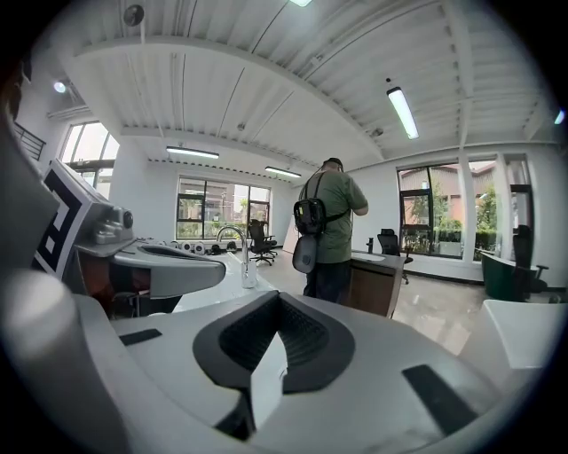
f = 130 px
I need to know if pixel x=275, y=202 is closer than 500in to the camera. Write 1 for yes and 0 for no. 1
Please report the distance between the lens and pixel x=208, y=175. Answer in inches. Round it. About 154in
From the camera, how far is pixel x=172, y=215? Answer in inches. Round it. About 138in
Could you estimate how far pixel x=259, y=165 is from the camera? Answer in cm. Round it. About 384cm
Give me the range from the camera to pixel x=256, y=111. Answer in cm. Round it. About 170cm
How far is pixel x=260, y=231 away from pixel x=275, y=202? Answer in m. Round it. About 2.06m
